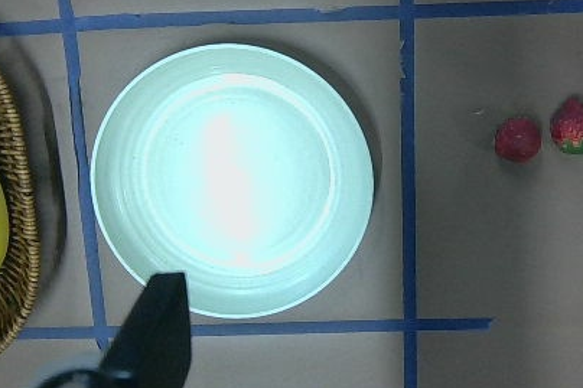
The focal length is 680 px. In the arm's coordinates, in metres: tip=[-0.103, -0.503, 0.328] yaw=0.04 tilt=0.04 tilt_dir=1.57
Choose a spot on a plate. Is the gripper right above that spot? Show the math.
Plate: pixel (234, 173)
Going straight down, the gripper lands at: (367, 105)
Error right in the picture: about -0.096 m
Error up in the picture: about -0.047 m
Picture right, in the arm's axes = (cos(yaw), sin(yaw)) = (cos(0.04), sin(0.04)) = (0.999, 0.040)
Picture up, in the arm's axes = (-sin(yaw), cos(yaw)) = (-0.040, 0.999)
Move = error right * picture right + error up * picture up = -0.096 * (0.999, 0.040) + (-0.047) * (-0.040, 0.999) = (-0.094, -0.051) m
New position = tip + move = (-0.103, -0.503) + (-0.094, -0.051) = (-0.197, -0.554) m
Distance to move = sqrt((-0.094)^2 + (-0.051)^2) = 0.107 m
Lined up (within 0.02 m)? 0.107 >= 0.02, so no
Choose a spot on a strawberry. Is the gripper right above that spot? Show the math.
Strawberry: pixel (575, 126)
Going straight down, the gripper lands at: (367, 105)
Error right in the picture: about 0.140 m
Error up in the picture: about -0.013 m
Picture right, in the arm's axes = (cos(yaw), sin(yaw)) = (cos(0.04), sin(0.04)) = (0.999, 0.040)
Picture up, in the arm's axes = (-sin(yaw), cos(yaw)) = (-0.040, 0.999)
Move = error right * picture right + error up * picture up = 0.140 * (0.999, 0.040) + (-0.013) * (-0.040, 0.999) = (0.140, -0.007) m
New position = tip + move = (-0.103, -0.503) + (0.140, -0.007) = (0.037, -0.510) m
Distance to move = sqrt(0.140^2 + (-0.007)^2) = 0.140 m
Lined up (within 0.02 m)? 0.140 >= 0.02, so no
